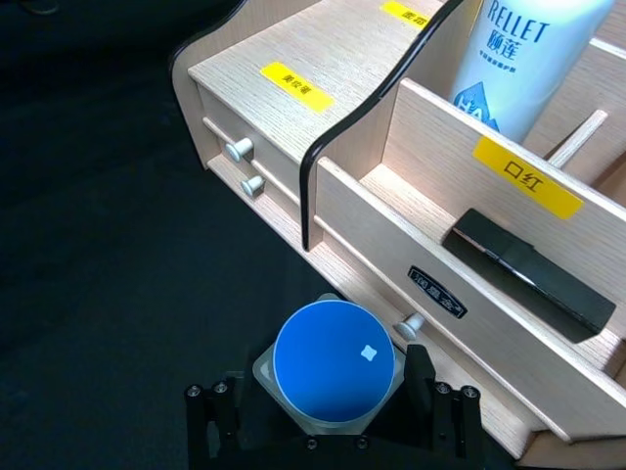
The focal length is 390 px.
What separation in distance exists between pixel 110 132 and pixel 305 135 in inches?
7.97

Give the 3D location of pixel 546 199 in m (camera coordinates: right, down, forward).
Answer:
(0.102, -0.016, 0.166)

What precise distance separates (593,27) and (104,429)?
0.286 meters

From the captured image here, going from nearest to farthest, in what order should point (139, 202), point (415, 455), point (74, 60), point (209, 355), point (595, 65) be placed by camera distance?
1. point (415, 455)
2. point (595, 65)
3. point (209, 355)
4. point (139, 202)
5. point (74, 60)

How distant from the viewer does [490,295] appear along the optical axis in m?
0.146

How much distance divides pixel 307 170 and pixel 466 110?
8.0 centimetres

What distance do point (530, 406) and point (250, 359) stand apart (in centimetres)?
14.1

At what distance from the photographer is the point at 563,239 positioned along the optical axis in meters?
0.170

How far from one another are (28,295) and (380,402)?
22.6 centimetres

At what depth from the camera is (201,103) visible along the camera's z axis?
0.816 feet

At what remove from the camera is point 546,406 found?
6.25 inches

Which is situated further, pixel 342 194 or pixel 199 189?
pixel 199 189

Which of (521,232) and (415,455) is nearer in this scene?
(415,455)

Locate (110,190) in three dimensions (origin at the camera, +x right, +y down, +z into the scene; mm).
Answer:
(-148, -33, 283)

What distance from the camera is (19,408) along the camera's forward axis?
20.9cm

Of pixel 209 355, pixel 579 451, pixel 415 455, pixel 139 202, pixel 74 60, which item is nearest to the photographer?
pixel 415 455

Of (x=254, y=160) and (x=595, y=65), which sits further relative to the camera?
(x=254, y=160)

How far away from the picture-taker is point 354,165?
21.4cm

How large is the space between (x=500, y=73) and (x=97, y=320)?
0.251 m

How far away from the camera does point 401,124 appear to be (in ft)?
0.671

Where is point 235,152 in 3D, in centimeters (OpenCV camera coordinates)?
(-4.3, -4.8, 22.1)

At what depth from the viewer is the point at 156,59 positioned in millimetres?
366

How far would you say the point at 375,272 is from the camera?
202 mm
